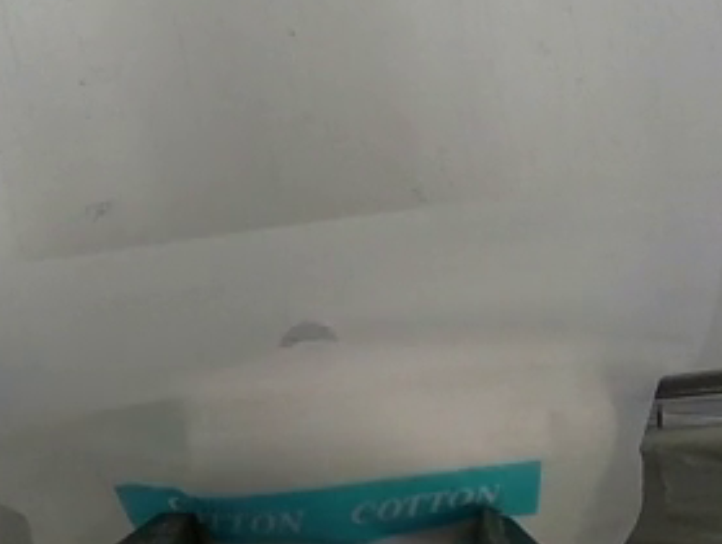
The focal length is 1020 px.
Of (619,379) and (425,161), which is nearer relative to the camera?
(619,379)

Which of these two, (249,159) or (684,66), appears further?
(684,66)

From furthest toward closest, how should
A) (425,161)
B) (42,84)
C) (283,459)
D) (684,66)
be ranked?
(684,66)
(425,161)
(42,84)
(283,459)

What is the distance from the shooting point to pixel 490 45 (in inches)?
11.51

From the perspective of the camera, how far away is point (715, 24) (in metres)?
0.33

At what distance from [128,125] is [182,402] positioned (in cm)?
12.7

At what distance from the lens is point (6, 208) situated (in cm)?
23.6

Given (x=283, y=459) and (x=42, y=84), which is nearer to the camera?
(x=283, y=459)

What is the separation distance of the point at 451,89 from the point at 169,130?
7.9 cm

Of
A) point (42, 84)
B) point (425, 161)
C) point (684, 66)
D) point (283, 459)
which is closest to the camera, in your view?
point (283, 459)

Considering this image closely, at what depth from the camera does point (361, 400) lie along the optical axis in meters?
0.14

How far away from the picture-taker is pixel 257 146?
0.26 metres

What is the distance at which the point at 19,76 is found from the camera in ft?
0.80

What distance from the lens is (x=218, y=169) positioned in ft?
0.84

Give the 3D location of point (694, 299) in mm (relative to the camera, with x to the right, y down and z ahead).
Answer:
(49, 4, 150)

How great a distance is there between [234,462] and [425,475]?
2.7 cm

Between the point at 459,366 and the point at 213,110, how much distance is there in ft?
0.45

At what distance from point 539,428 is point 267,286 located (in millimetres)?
44

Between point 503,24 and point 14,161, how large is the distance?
5.46 inches

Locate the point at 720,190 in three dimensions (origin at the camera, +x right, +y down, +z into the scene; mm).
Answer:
(110, -24, 315)

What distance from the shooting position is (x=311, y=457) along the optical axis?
140mm

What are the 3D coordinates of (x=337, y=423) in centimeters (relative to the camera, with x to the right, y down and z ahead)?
(-0.3, 2.1, 14.0)

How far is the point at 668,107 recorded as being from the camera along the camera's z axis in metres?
0.31
